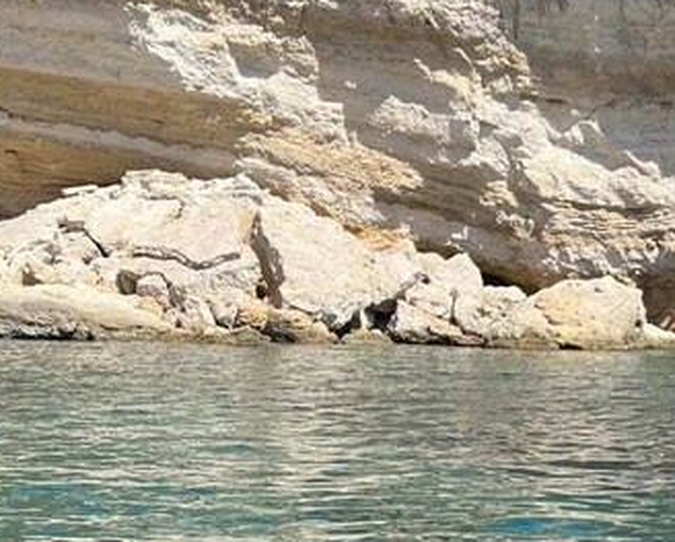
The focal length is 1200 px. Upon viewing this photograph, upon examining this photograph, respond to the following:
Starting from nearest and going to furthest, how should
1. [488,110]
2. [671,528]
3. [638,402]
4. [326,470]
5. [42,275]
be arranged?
[671,528], [326,470], [638,402], [42,275], [488,110]

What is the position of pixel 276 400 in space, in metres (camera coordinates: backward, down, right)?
(-16.67, 1.81, -0.84)

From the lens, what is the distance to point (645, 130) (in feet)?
113

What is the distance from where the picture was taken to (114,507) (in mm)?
9599

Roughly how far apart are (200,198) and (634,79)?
1287 cm

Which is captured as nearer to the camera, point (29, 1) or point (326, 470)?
point (326, 470)

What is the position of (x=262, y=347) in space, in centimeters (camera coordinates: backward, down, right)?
(-2601, 166, -162)

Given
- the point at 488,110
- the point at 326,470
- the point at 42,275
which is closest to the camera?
the point at 326,470

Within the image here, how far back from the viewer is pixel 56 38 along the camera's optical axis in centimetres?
3194

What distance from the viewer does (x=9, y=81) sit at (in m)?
32.2

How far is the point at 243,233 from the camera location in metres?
30.5

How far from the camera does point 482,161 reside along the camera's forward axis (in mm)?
34199

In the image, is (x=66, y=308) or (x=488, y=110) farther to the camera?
(x=488, y=110)

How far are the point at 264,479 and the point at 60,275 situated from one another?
18543mm

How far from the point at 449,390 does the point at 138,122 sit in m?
17.4

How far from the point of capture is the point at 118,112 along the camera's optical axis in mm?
33293

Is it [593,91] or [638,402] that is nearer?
[638,402]

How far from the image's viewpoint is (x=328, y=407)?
16.3m

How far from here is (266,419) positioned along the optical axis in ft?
48.5

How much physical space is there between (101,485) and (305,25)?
2508 centimetres

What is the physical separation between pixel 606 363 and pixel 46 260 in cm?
1363

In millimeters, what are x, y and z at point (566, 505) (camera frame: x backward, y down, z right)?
(-10037, 1997, 1954)

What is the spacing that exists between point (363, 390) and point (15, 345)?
9065mm
